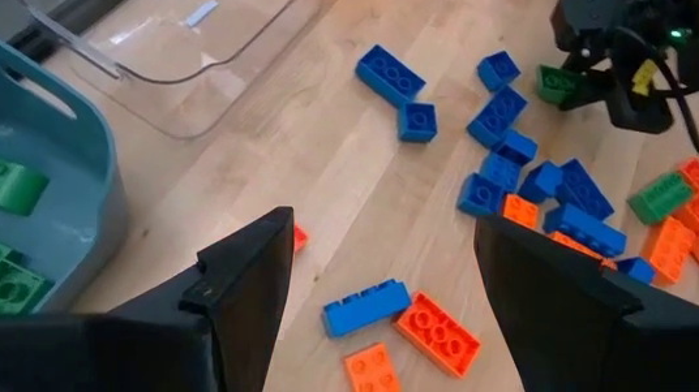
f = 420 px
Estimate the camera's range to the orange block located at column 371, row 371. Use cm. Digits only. 30.4
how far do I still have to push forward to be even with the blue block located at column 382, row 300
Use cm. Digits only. 16.4
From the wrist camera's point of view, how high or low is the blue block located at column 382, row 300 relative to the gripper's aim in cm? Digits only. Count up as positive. -14.9
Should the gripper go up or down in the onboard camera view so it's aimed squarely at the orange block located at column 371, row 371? down
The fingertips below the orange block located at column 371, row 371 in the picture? no
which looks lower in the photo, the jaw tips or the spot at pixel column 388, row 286 the spot at pixel column 388, row 286
